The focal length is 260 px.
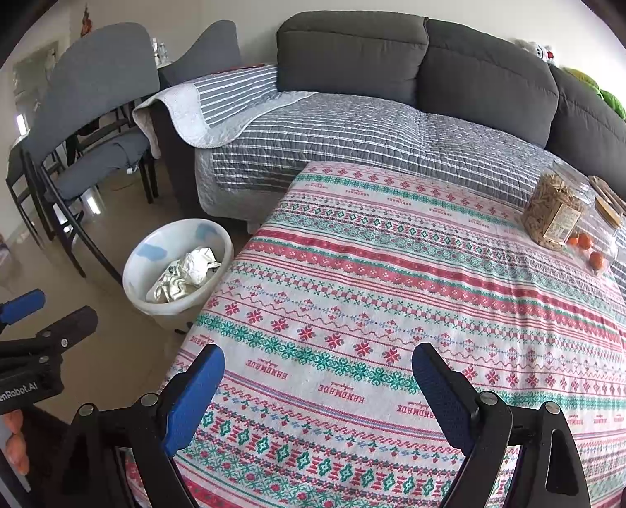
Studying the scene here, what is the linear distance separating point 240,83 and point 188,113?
0.24 m

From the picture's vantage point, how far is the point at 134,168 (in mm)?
620

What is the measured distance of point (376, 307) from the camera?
260 mm

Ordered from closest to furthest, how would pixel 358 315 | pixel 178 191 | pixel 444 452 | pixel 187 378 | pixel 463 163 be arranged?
pixel 187 378 → pixel 444 452 → pixel 358 315 → pixel 463 163 → pixel 178 191

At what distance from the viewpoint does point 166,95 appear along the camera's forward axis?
0.48 m

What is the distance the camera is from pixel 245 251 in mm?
330

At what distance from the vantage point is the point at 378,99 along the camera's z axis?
75.8 cm

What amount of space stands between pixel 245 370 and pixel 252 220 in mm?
540

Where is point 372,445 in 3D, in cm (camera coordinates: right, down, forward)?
(4.8, 15.3, 15.9)

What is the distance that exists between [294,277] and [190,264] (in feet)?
0.46

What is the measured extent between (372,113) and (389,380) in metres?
0.64

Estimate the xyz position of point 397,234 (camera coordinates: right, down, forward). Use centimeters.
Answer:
(11.7, -2.8, 34.2)

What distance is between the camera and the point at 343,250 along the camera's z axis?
0.32m

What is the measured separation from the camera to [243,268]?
1.008ft

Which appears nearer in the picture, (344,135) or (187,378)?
(187,378)

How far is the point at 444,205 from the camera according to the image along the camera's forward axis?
0.39 meters

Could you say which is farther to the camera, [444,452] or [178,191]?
[178,191]
